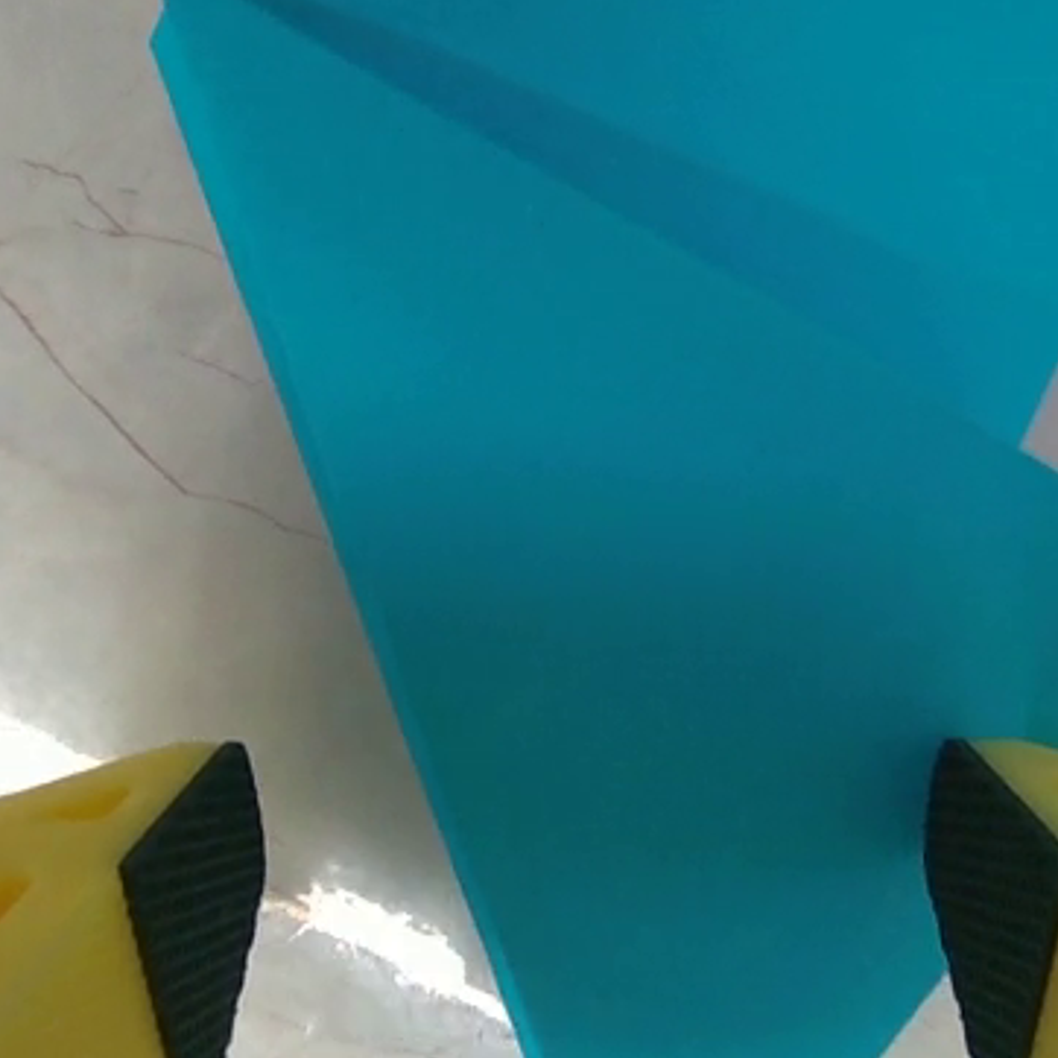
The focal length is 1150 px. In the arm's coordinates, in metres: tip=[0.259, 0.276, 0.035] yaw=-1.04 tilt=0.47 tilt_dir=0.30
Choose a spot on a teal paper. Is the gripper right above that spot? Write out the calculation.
Teal paper: at (679, 77)
Spot straight below the gripper: (573, 734)
Gap right in the image ≈ 0.012 m
Gap up in the image ≈ 0.064 m
Image right, in the arm's axes = (cos(yaw), sin(yaw)) = (cos(-1.04), sin(-1.04)) = (0.506, -0.862)
Image up, in the arm's axes = (-sin(yaw), cos(yaw)) = (0.862, 0.506)
Move = gap right × image right + gap up × image up = 0.012 × (0.506, -0.862) + 0.064 × (0.862, 0.506) = (0.061, 0.022) m
Target = tip + move = (0.259, 0.276) + (0.061, 0.022) = (0.320, 0.298) m
Length of the move = √(0.061² + 0.022²) = 0.065 m
Lined up (within 0.02 m)? 0.065 ≥ 0.02, so no
